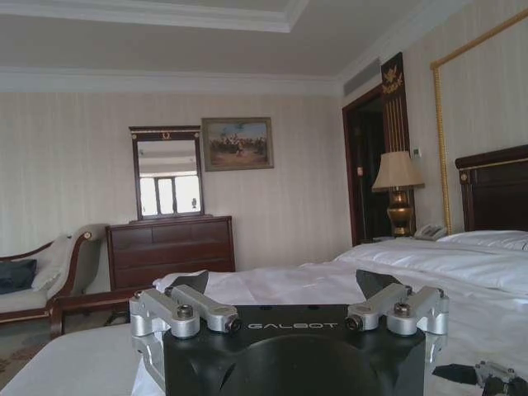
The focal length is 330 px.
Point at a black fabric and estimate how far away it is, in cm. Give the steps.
Pixel: (17, 274)
Endpoints: (18, 261), (18, 290)
Size in the image = 290 - 261 = 29 px
Real size ≈ 25.2 cm
Distance = focal length × real size / size in the image = 330 × 25.2 / 29 = 286.8 cm
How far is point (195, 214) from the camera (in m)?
3.559
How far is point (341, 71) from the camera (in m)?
3.920
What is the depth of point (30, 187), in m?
3.212
